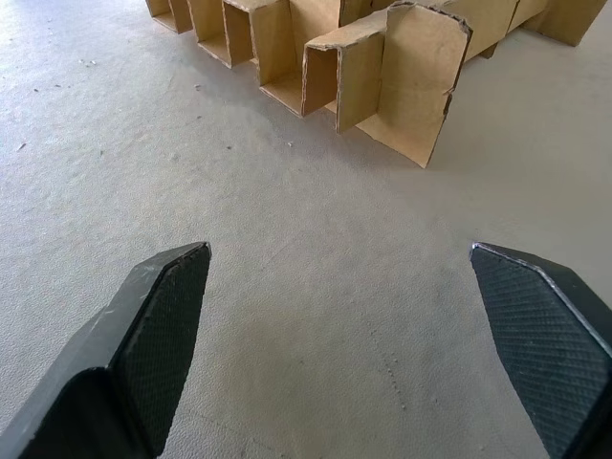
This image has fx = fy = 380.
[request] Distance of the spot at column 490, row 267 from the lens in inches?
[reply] 3.6
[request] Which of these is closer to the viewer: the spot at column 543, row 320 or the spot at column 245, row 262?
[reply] spot at column 543, row 320
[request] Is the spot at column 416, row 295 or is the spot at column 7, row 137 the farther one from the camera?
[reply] spot at column 7, row 137
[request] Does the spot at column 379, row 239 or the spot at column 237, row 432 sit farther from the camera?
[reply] spot at column 379, row 239
